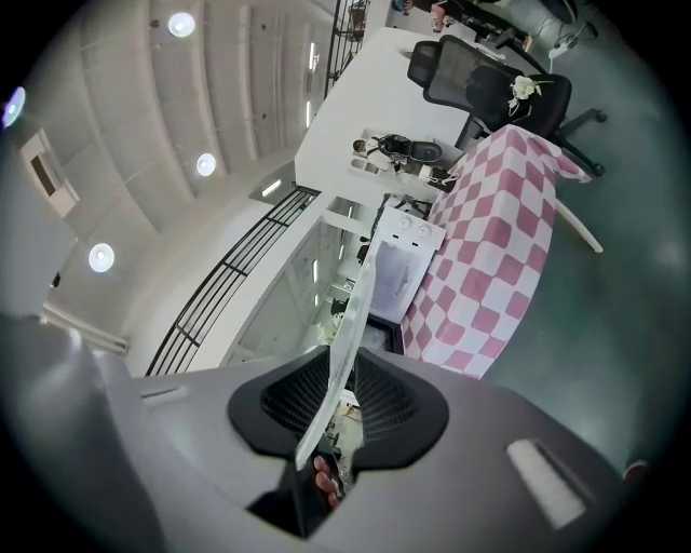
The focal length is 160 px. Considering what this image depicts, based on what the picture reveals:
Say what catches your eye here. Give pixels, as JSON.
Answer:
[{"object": "plate", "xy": [336, 373]}]

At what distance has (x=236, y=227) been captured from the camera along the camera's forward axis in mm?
3237

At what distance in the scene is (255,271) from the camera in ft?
8.83

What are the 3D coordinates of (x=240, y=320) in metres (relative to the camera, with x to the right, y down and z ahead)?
(-1.697, 0.721, 2.274)

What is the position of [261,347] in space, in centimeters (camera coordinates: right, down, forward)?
(-196.7, 165.9, 332.7)

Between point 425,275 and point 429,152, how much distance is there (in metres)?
2.62

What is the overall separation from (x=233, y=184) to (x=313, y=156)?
242.8 centimetres

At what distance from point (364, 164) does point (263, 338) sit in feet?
13.55

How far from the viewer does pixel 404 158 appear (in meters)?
2.24

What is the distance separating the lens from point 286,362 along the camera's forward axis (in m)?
0.08

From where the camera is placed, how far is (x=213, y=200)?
332.8 cm

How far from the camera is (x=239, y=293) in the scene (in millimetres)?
2453

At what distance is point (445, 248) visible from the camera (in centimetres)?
55.4

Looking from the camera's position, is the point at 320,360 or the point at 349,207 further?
the point at 349,207

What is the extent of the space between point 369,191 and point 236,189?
3.50 metres

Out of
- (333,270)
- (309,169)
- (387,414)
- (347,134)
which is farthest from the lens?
(333,270)

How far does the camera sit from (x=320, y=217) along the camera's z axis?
3585 millimetres

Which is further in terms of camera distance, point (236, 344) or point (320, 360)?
point (236, 344)
